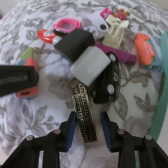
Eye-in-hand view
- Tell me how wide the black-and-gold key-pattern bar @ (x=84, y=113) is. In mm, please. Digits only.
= 19
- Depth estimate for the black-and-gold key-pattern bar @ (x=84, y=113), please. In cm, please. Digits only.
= 11.3
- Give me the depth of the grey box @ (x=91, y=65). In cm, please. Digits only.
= 10.1
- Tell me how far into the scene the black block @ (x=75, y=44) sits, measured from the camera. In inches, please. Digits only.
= 4.6
